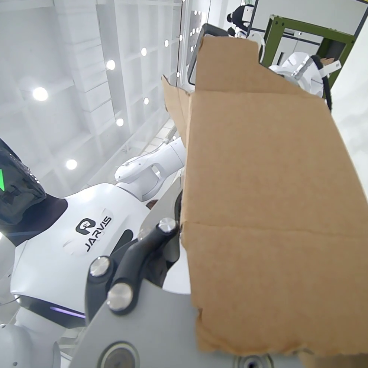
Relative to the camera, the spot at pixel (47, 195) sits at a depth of 0.45 m.
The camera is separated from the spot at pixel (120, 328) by 0.05 m.
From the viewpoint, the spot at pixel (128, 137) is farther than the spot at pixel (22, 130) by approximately 2.46 m.
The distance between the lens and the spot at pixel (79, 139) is 4.66 m.
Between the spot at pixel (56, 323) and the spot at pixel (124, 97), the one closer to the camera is the spot at pixel (56, 323).
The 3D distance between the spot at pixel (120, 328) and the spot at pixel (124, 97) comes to 6.07 m.
